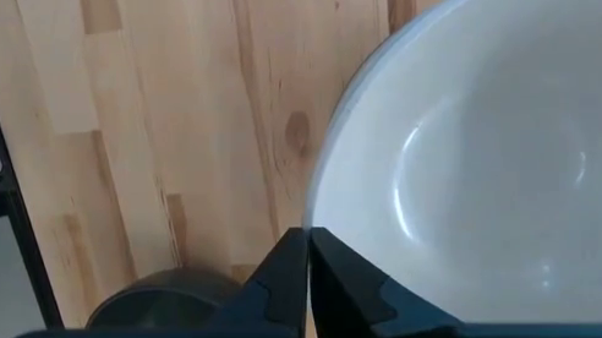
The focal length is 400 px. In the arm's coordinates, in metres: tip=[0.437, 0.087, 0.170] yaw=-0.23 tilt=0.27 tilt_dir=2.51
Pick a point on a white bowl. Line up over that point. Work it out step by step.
White bowl: pixel (483, 184)
Spot straight below the gripper: (351, 146)
Gap right in the picture ≈ 0.055 m
Gap up in the picture ≈ 0.006 m (measured in the arm's xy plane; from this camera angle, the point appears below the landing spot)
Picture right, in the arm's axes = (cos(yaw), sin(yaw)) = (cos(-0.23), sin(-0.23)) = (0.974, -0.228)
Picture up, in the arm's axes = (-sin(yaw), cos(yaw)) = (0.228, 0.974)
Move = gap right * picture right + gap up * picture up = 0.055 * (0.974, -0.228) + 0.006 * (0.228, 0.974) = (0.055, -0.007) m
Target = tip + move = (0.437, 0.087) + (0.055, -0.007) = (0.492, 0.080) m
Length of the move = sqrt(0.055^2 + (-0.007)^2) = 0.055 m
Already lined up (within 0.02 m)? 0.055 >= 0.02, so no
